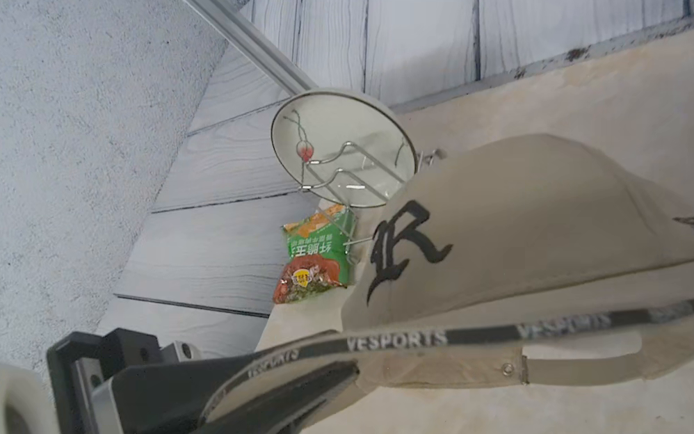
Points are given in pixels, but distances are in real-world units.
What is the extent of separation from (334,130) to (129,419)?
42.7 cm

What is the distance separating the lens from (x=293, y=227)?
0.690 meters

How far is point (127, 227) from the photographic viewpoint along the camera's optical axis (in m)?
0.645

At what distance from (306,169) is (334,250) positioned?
10.3cm

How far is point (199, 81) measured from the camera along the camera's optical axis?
0.726 meters

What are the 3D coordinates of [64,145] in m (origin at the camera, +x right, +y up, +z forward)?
(-0.379, 0.088, 0.595)

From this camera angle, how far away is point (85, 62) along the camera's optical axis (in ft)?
2.027

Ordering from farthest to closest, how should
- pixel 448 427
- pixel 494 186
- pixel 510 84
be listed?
1. pixel 510 84
2. pixel 448 427
3. pixel 494 186

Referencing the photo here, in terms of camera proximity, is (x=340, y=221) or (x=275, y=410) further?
(x=340, y=221)

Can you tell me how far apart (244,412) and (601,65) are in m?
0.500

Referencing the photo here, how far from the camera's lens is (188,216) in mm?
688

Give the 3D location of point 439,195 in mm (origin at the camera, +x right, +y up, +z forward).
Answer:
(34, 6, 184)

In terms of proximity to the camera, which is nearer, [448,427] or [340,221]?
[448,427]

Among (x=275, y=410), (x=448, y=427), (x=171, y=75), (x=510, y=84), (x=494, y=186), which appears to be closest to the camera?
(x=275, y=410)

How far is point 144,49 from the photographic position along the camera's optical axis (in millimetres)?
672

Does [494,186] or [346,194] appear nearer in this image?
[494,186]

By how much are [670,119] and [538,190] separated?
338 mm

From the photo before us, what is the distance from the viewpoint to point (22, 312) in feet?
1.806

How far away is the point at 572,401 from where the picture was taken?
0.364 m

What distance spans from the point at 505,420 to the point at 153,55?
63.1 centimetres

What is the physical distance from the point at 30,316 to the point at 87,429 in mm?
527

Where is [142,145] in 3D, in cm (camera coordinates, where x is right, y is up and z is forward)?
(-30.1, 9.6, 66.5)

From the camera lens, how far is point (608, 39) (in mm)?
523
